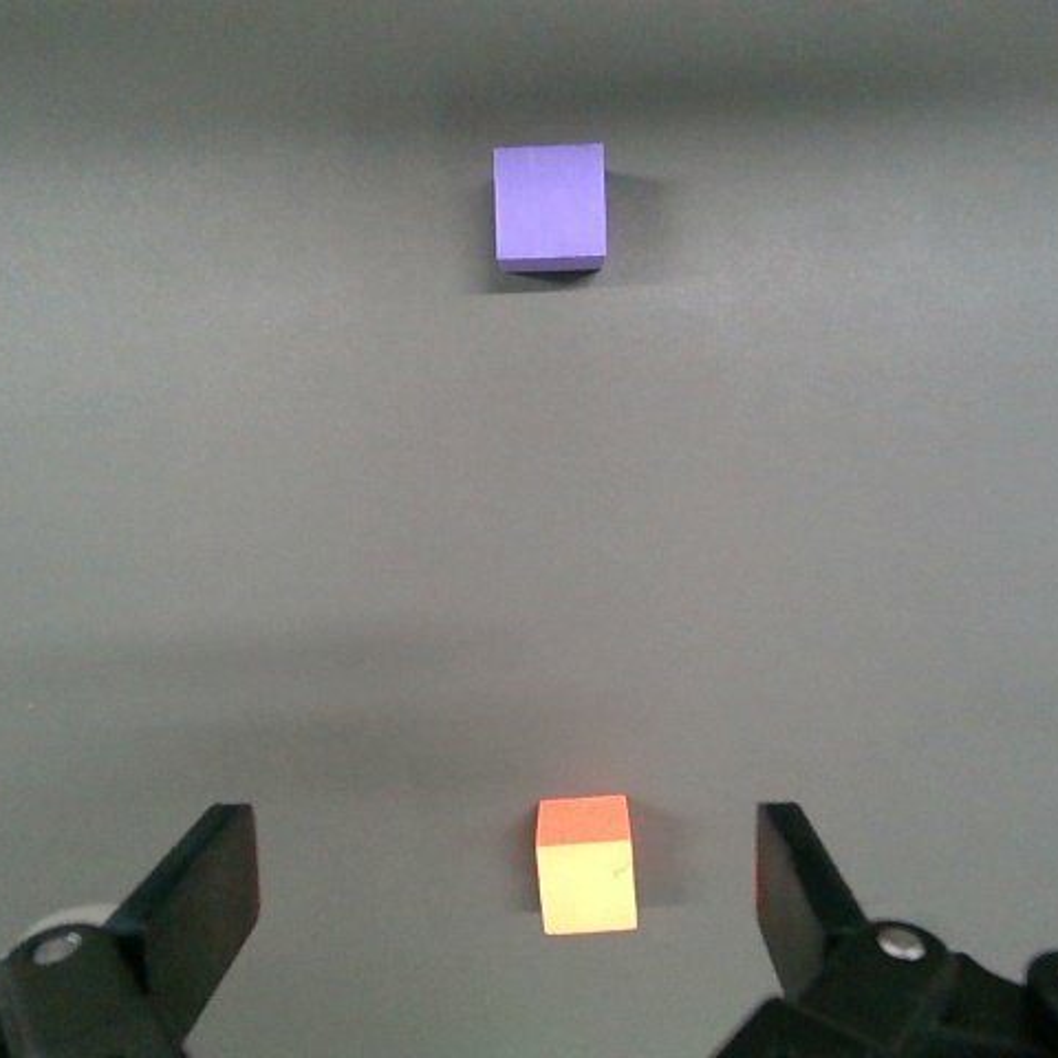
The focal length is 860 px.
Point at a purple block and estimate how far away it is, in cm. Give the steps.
Pixel: (552, 219)
Endpoints: (548, 145), (552, 269)
Size in the image = sqrt((552 - 548)**2 + (269 - 145)**2) = 124 px
Real size ~ 6.6 cm
Distance from the camera = focal length * real size / size in the image = 860 * 6.6 / 124 = 45.8 cm
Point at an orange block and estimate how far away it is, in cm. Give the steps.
Pixel: (580, 832)
Endpoints: (580, 799), (590, 931)
Size in the image = sqrt((590 - 580)**2 + (931 - 799)**2) = 132 px
Real size ~ 8.1 cm
Distance from the camera = focal length * real size / size in the image = 860 * 8.1 / 132 = 52.8 cm
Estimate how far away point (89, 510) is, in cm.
56.4
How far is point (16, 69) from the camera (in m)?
0.519
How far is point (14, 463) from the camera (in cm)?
56.0
